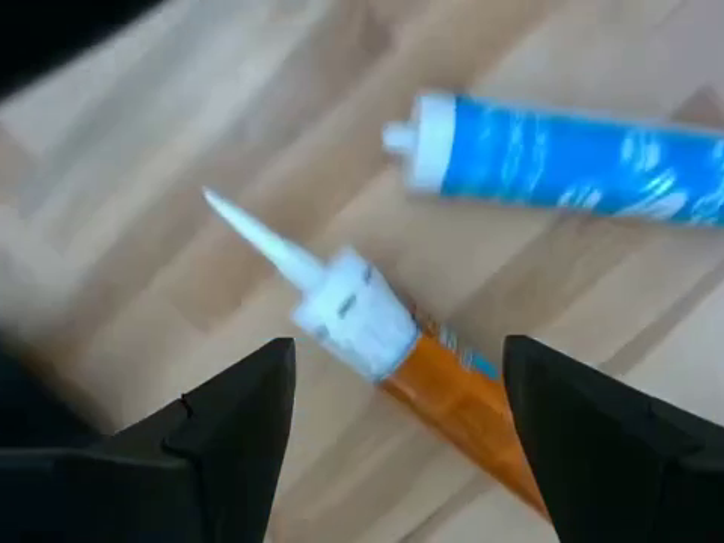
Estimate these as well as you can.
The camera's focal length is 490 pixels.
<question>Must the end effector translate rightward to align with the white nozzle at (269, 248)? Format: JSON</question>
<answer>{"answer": false}</answer>
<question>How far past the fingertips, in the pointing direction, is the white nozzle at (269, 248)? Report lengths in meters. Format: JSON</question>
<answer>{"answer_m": 0.156}</answer>
